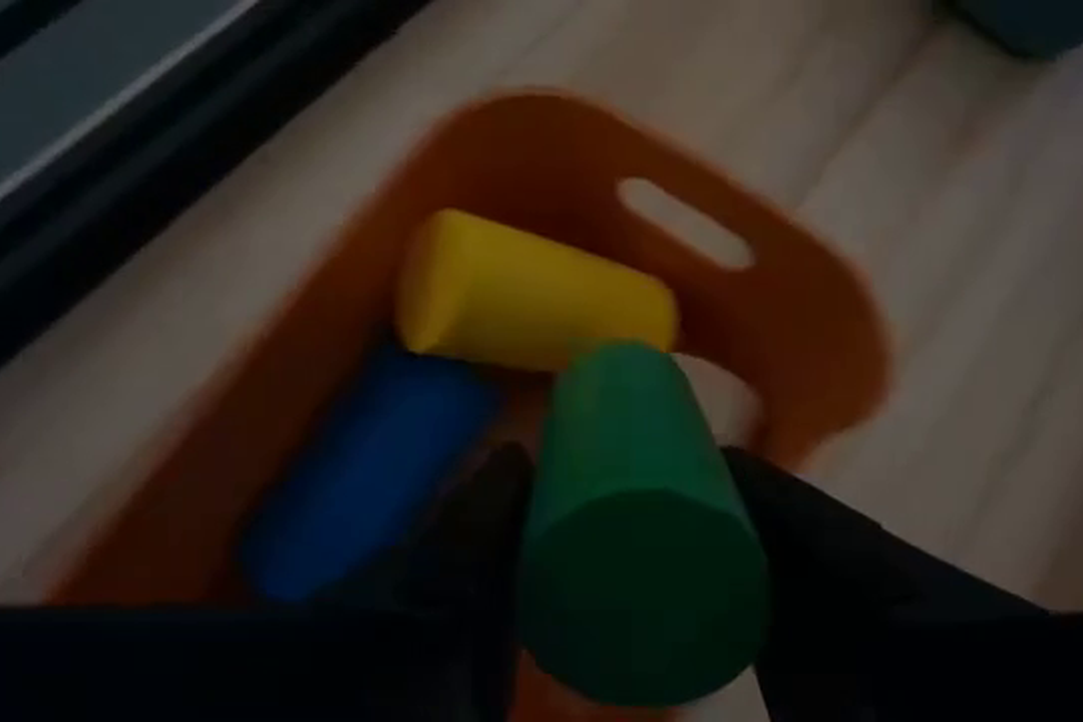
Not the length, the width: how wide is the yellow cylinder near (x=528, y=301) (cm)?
2.7 centimetres
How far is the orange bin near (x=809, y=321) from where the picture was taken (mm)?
136 millimetres
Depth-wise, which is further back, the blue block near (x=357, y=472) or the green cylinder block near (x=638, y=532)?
the blue block
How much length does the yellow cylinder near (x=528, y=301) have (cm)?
5.9 centimetres
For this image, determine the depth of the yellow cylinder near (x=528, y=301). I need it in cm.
12.6 centimetres
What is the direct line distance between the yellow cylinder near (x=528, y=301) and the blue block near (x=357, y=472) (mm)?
48 millimetres
